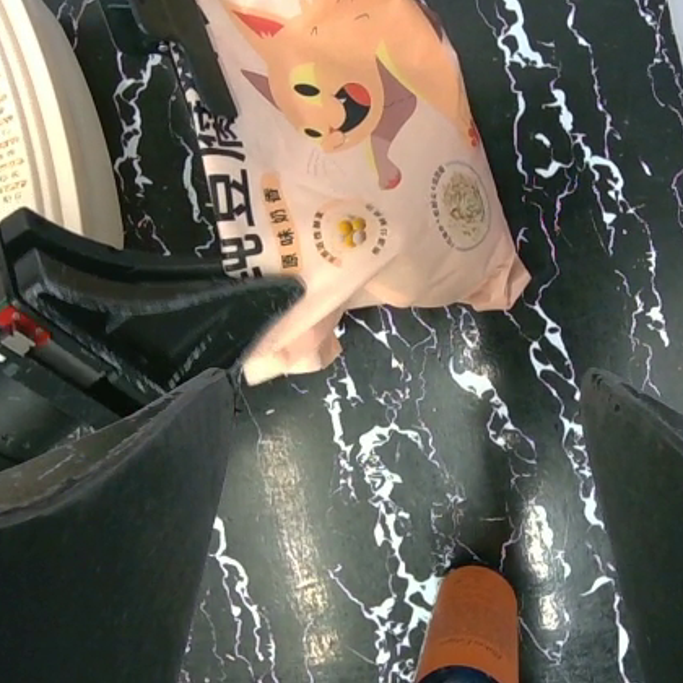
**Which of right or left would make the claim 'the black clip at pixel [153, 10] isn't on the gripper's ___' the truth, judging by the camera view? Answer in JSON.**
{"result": "right"}

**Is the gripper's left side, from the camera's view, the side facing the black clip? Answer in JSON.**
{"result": "yes"}

